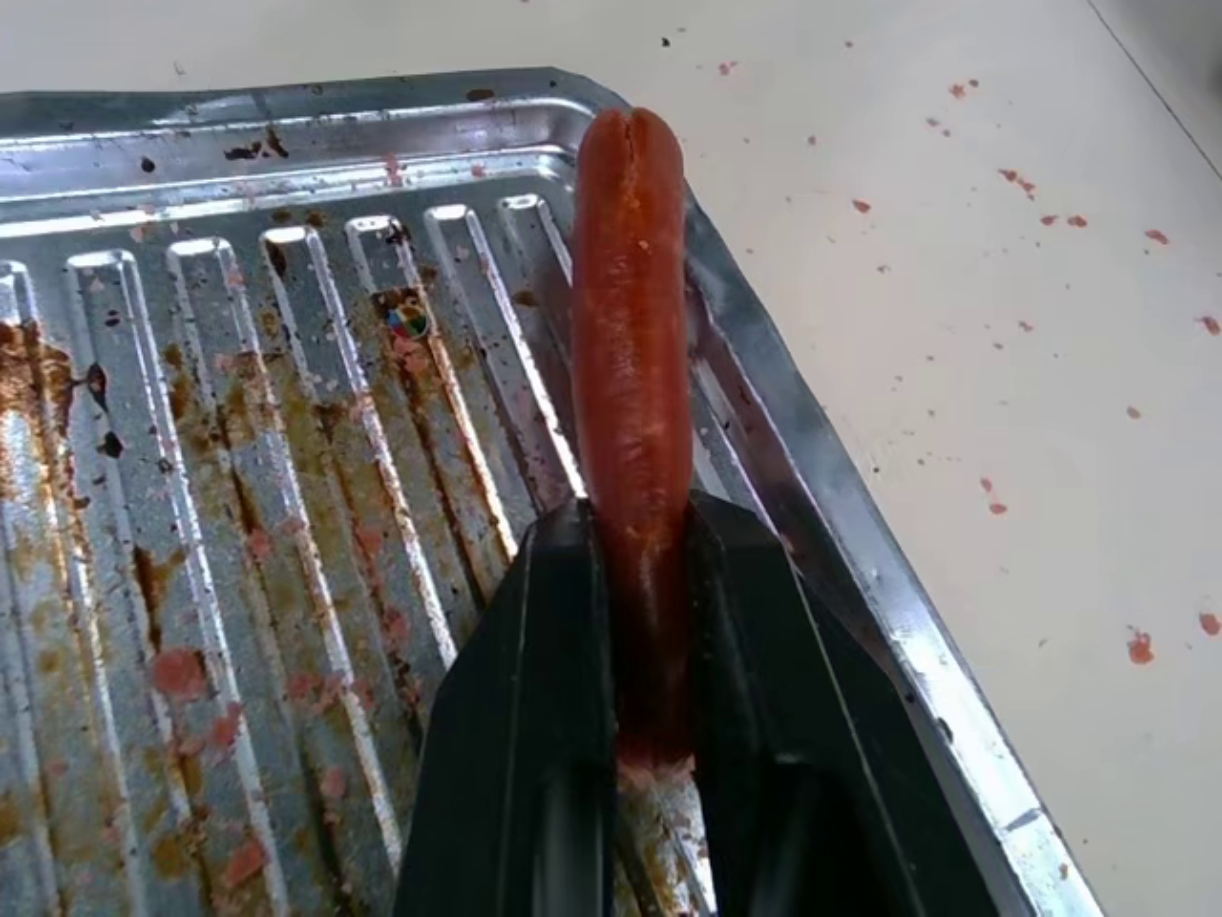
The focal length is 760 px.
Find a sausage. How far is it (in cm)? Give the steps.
Pixel: (632, 383)
Edges: (624, 112), (641, 769)
Span in pixels = √((641 − 624)² + (769 − 112)²) = 657 px
Actual span ≈ 9.0 cm
Depth = focal length × actual span / span in pixels = 760 × 9.0 / 657 = 10.4 cm
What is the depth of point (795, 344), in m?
0.137
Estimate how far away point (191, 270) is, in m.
0.113
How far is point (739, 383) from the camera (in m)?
0.122
